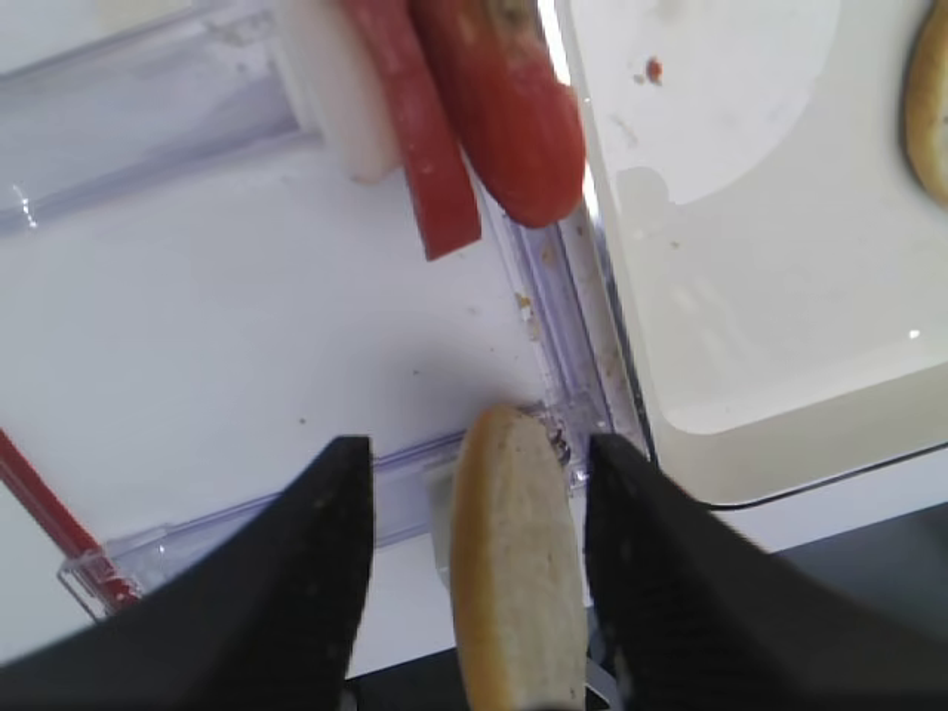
> Question for the scene: gripper goes 6 cm ahead in its facing direction — is the red strip at pixel (18, 473) still beyond it? Yes or no?
yes
> Relative to my fingertips, how far to the side is the red strip at pixel (18, 473)? I need it in cm.
13.8 cm to the left
